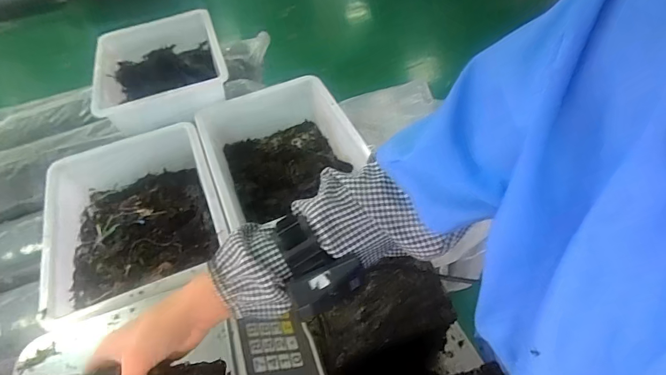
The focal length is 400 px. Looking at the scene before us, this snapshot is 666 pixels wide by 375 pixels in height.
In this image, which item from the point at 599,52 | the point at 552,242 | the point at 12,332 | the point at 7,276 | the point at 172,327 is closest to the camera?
the point at 599,52

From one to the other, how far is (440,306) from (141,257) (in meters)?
0.47

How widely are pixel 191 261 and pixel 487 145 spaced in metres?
0.52

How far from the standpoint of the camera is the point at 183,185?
0.80 metres

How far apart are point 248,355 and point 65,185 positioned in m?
0.57

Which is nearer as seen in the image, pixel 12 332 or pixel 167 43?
pixel 12 332

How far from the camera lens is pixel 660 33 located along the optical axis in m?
0.20

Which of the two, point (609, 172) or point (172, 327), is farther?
point (172, 327)

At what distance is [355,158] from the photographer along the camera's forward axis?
79.4 cm

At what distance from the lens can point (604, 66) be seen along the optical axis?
21.6 cm

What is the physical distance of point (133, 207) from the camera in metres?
0.70

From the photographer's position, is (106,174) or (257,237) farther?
(106,174)

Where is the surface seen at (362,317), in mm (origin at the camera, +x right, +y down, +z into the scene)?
(40, 176, 541)

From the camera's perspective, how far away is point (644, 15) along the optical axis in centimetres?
20.4

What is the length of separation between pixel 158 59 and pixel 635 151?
3.251 ft

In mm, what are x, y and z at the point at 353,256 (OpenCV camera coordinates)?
(19, 63, 365)

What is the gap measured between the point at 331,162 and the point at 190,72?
0.43 meters

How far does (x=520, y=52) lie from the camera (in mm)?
259

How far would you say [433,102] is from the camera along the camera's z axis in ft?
4.66

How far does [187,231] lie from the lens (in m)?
0.68

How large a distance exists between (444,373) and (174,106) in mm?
731

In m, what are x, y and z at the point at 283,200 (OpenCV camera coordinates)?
(-0.095, 0.024, 0.768)

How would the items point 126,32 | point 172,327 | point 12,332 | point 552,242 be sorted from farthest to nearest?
point 126,32 > point 12,332 > point 172,327 > point 552,242
